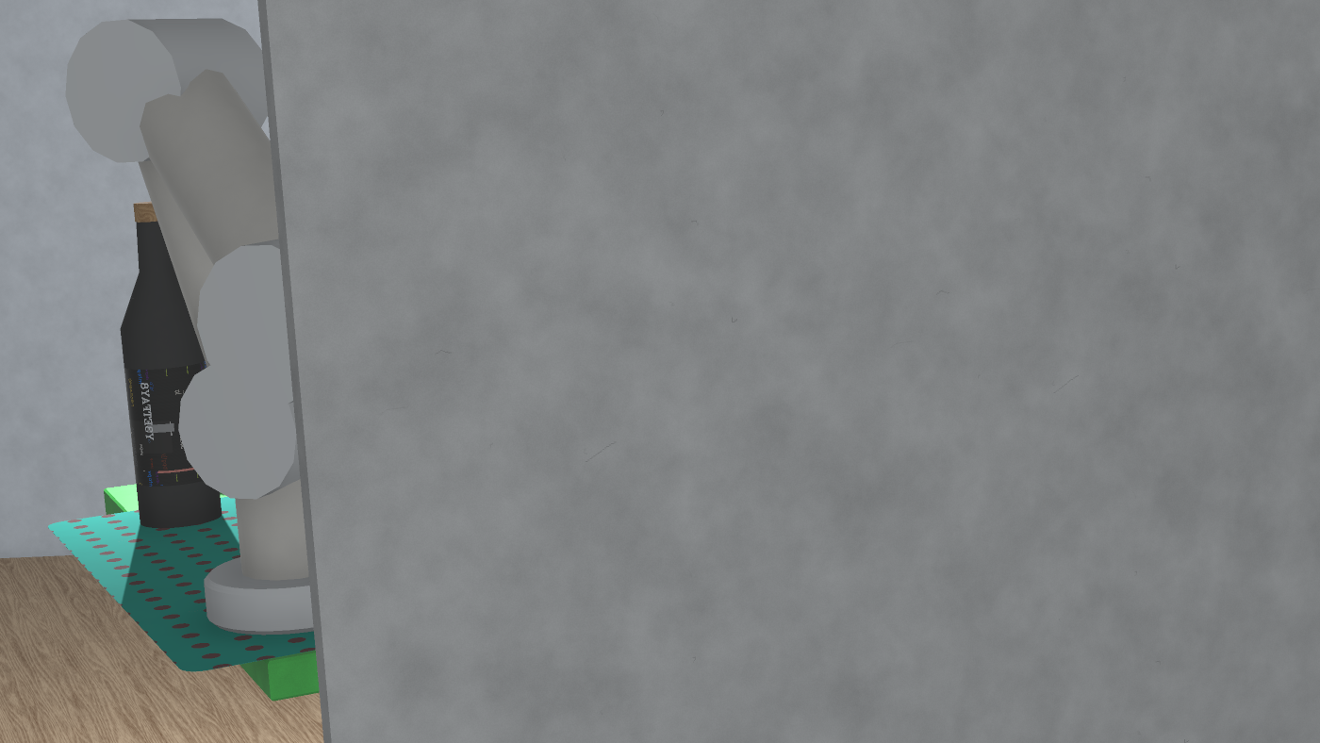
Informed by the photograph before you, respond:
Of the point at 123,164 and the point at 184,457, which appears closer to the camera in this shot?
the point at 184,457

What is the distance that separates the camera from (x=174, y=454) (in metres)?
1.849

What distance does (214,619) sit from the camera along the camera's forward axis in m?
1.503

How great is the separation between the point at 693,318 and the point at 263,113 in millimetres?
447

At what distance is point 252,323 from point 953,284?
0.471m

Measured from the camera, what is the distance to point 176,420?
6.056ft

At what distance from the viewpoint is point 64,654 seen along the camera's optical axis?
3852mm

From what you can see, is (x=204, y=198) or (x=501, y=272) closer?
(x=501, y=272)

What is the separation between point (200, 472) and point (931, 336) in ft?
1.814

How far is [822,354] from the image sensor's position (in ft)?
4.356

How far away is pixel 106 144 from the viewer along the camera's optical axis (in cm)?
147.4

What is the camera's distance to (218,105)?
1435 mm

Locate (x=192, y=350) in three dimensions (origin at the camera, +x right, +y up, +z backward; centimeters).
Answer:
(-43.3, 2.0, -185.0)

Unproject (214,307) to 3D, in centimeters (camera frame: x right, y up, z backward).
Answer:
(-28.9, 4.1, -129.6)

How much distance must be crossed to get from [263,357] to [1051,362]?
0.545 m

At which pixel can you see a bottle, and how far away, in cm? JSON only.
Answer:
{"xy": [161, 387], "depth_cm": 183.8}

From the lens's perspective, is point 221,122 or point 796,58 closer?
point 796,58

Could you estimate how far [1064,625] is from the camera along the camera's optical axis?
1.437 metres
